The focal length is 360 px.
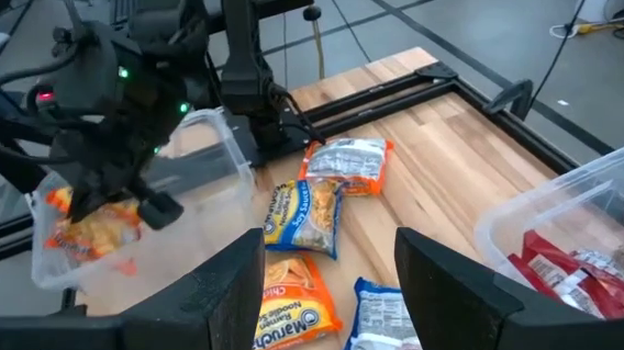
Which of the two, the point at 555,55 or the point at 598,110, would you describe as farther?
the point at 555,55

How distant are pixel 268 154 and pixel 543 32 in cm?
251.2

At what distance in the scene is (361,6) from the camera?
3.05m

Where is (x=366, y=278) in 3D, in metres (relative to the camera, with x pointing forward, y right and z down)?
(0.464, 0.070, 0.134)

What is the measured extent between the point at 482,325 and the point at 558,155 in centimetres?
58.4

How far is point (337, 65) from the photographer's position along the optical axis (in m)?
2.48

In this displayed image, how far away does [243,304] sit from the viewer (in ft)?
0.26

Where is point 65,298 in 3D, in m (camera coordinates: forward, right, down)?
(0.499, -0.359, 0.181)

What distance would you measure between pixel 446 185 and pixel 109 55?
1.534ft

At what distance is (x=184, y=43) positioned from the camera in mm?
337

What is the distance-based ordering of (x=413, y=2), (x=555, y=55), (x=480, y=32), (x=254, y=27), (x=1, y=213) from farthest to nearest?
(x=413, y=2), (x=480, y=32), (x=555, y=55), (x=1, y=213), (x=254, y=27)

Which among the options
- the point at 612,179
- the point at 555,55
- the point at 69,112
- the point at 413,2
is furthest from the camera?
the point at 413,2

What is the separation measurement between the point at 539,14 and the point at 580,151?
1380mm

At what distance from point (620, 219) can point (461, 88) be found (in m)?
0.33

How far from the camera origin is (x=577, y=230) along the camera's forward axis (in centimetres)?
46.7

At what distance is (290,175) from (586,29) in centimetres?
255.8

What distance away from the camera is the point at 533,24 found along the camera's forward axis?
2444 millimetres

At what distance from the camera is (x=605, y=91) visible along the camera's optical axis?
1.90m

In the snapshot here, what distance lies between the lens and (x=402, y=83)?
0.71 meters

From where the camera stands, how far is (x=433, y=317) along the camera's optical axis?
0.08m

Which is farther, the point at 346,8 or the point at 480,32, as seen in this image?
the point at 346,8

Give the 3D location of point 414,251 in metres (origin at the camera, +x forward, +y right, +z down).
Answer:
(0.092, 0.026, 0.020)

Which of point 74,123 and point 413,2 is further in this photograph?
point 413,2
